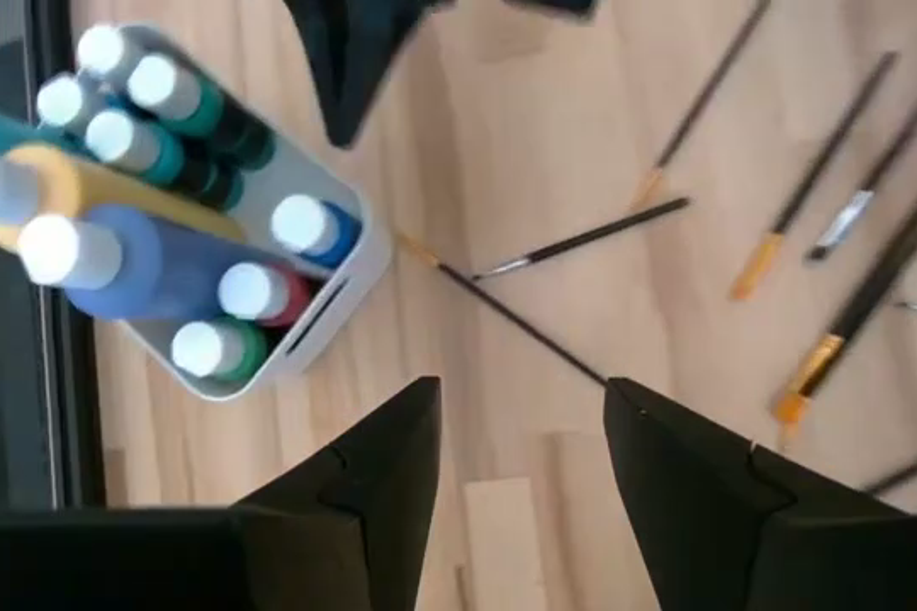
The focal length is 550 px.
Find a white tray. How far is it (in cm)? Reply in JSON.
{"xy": [292, 175], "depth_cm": 36.8}
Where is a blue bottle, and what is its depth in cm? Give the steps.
Pixel: (138, 269)
Opposite edges: (124, 317), (156, 219)
Size in pixels = √((156 − 124)² + (317 − 219)²) = 103 px
Real size ≈ 4.4 cm
Depth = focal length × real size ÷ size in pixels = 550 × 4.4 ÷ 103 = 23.5 cm
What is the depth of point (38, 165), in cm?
23.4
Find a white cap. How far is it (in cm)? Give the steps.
Pixel: (70, 248)
Opposite edges: (65, 287), (73, 220)
Size in pixels = √((73 − 65)² + (287 − 220)²) = 67 px
Real size ≈ 2.6 cm
Depth = focal length × real size ÷ size in pixels = 550 × 2.6 ÷ 67 = 21.3 cm
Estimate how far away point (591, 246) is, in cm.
34.2
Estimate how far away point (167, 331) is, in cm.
28.2
